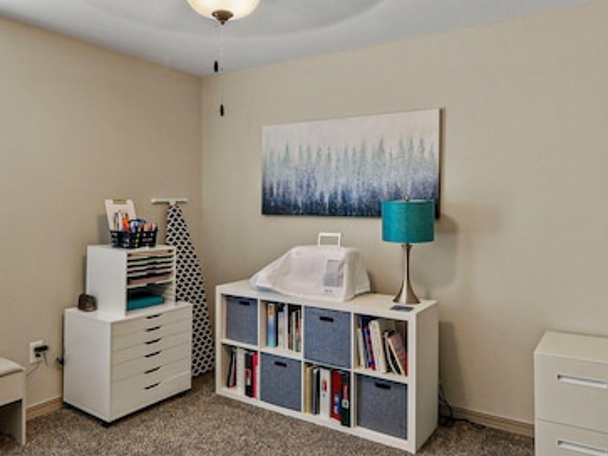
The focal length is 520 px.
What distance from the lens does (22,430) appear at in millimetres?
2758

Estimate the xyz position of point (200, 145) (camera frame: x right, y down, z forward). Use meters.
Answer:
(-0.86, -0.69, 4.22)

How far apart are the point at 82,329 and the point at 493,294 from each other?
244 cm

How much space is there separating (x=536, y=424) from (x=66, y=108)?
124 inches

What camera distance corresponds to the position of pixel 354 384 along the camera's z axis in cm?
298

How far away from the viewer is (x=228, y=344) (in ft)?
11.4

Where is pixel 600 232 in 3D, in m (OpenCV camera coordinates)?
(1.52, 0.01, 2.71)

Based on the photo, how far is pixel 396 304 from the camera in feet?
9.80

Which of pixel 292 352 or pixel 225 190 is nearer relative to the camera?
pixel 292 352

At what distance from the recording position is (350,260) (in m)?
3.14

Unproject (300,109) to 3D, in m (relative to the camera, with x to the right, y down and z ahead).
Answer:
(-0.03, -0.86, 3.68)

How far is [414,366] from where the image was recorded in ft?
9.10

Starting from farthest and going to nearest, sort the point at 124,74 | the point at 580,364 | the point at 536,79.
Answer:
the point at 124,74, the point at 536,79, the point at 580,364

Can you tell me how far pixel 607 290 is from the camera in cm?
271

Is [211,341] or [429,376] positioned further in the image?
[211,341]

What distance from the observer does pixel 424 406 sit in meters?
2.89

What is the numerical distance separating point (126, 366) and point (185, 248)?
3.52 ft

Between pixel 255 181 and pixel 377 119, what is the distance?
1107 millimetres

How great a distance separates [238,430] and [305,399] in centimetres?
43

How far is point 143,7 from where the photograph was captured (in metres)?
2.65

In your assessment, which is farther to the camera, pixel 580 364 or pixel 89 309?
pixel 89 309

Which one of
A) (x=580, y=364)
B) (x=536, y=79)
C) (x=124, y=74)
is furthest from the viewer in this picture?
(x=124, y=74)

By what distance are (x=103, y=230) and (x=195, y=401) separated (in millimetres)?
1285
